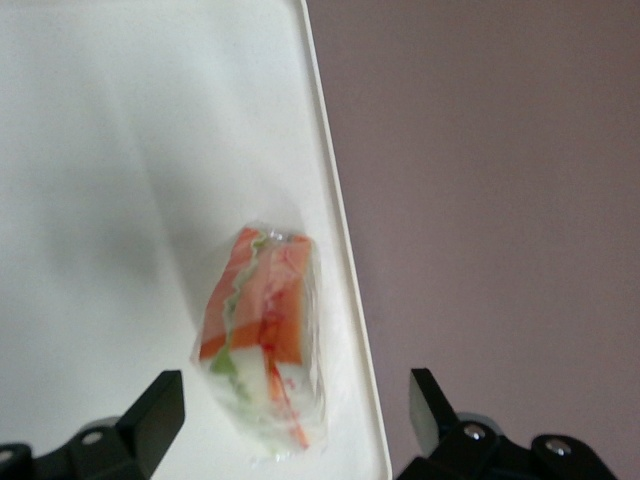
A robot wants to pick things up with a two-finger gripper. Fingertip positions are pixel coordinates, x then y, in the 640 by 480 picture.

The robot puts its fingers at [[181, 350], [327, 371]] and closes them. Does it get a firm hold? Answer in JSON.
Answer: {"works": true}

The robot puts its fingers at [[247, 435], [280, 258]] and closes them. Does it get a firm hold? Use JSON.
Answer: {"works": false, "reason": "slips"}

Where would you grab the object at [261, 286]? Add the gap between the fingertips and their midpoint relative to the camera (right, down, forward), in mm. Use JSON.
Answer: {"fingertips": [[174, 352], [328, 363]], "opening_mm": 74, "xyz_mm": [-34, 57, 185]}

